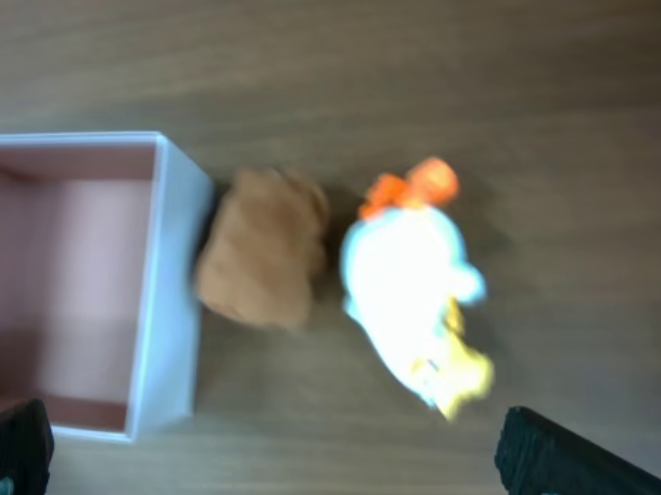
Figure out whether the brown plush toy lies left or right of the hand. Tell me briefly. -> That's left.
What's the camera depth reading for the brown plush toy? Tell me briefly. -> Estimated at 280 mm.
